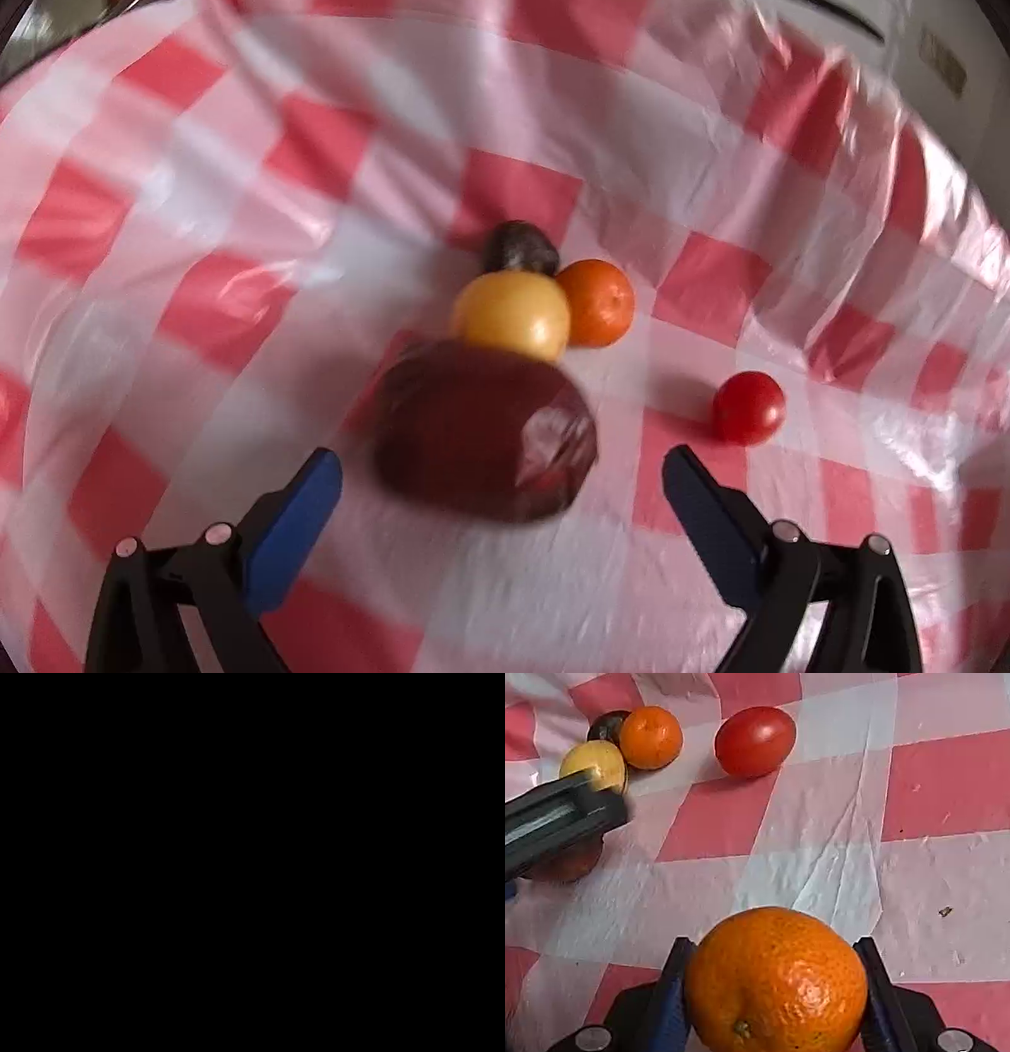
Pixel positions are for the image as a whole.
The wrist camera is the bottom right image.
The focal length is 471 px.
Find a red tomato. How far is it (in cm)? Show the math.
Location: (756, 741)
Edge pixels: (719, 762), (793, 721)
Apparent size = sqrt((793 - 719)**2 + (762 - 721)**2) = 85 px
Real size ~ 4.1 cm
Depth = focal length * real size / apparent size = 471 * 4.1 / 85 = 22.7 cm
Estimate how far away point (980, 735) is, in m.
0.18
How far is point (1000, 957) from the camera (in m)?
0.12
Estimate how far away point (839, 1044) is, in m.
0.09
